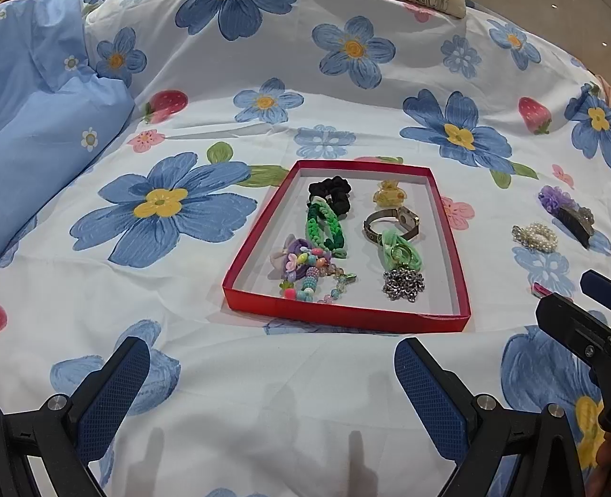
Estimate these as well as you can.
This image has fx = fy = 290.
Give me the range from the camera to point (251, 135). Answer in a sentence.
The distance from the camera to point (251, 135) is 0.529 m.
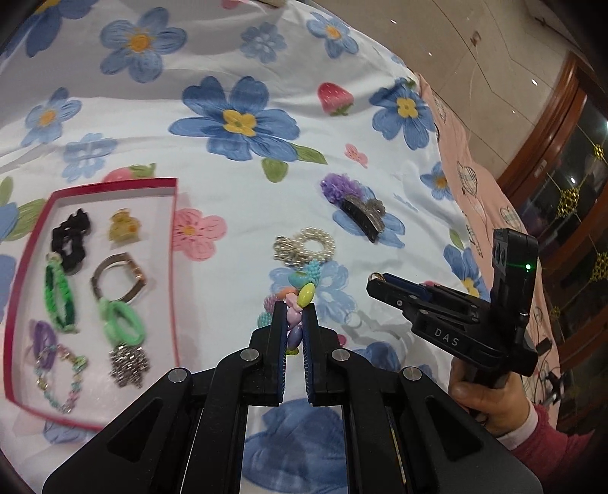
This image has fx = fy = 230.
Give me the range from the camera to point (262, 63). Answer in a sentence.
The distance from the camera to point (262, 63) is 0.411 m.
